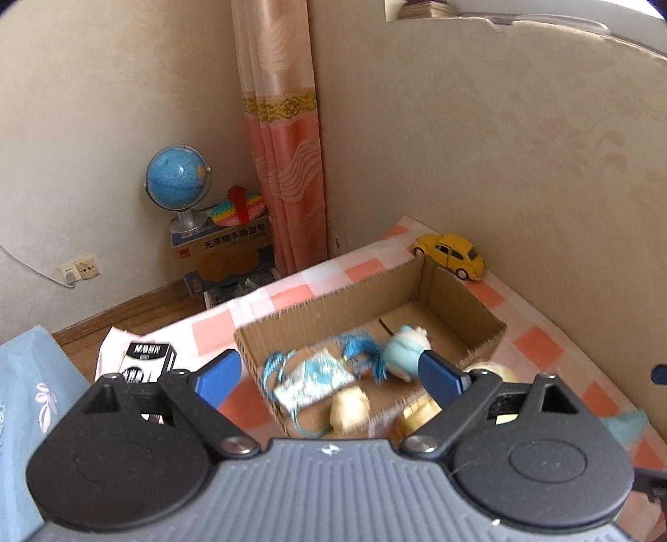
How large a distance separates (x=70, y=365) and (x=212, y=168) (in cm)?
80.8

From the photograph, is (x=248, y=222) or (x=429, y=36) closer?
(x=429, y=36)

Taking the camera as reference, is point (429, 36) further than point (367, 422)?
Yes

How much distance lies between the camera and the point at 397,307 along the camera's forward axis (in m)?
0.37

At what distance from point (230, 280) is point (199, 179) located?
1.190 ft

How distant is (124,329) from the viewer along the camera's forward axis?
1085mm

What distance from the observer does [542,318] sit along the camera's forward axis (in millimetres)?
344

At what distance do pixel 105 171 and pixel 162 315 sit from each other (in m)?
0.62

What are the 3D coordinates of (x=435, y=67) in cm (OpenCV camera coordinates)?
(15.5, -31.3, 35.9)

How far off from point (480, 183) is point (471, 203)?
0.04 meters

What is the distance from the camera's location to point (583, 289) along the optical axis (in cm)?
28.3

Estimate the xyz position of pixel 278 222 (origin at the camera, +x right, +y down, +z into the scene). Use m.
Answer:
(-0.146, -0.163, 0.863)

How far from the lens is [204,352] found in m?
0.34

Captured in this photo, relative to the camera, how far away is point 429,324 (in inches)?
13.90

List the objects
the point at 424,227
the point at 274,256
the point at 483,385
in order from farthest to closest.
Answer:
the point at 274,256
the point at 424,227
the point at 483,385

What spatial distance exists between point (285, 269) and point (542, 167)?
82.4 centimetres

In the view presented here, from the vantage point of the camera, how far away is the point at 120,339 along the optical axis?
39.1 centimetres

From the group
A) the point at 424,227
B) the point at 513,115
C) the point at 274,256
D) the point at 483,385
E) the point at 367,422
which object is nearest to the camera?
the point at 483,385

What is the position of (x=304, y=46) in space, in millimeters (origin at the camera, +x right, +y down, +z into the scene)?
(-60, -554, 580)

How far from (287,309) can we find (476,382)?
0.22m

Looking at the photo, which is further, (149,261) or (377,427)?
(149,261)

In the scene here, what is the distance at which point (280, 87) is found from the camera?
0.61m

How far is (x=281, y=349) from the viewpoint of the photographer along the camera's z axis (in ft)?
1.03
